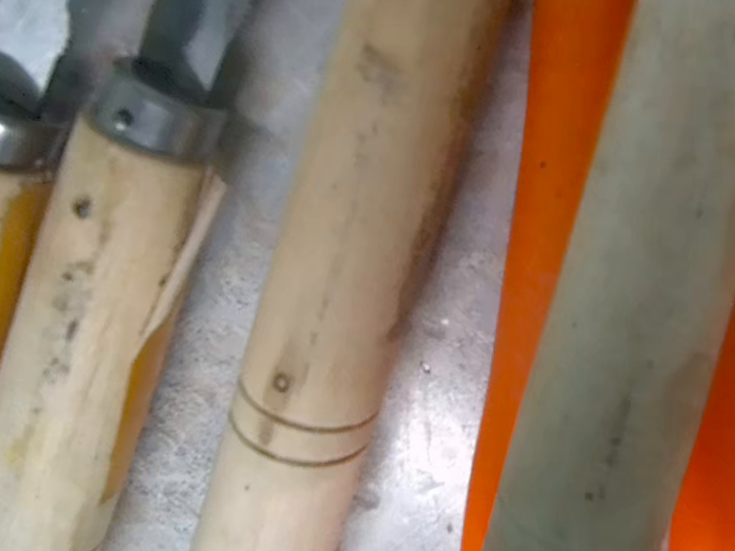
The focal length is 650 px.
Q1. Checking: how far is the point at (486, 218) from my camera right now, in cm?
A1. around 11.1 cm

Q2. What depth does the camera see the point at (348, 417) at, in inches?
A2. around 4.3 in

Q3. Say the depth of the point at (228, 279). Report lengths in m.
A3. around 0.133 m

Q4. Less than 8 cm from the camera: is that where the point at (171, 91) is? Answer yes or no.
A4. no

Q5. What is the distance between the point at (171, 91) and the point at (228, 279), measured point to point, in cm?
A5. around 3.5 cm

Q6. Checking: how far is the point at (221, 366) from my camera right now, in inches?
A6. around 5.4 in

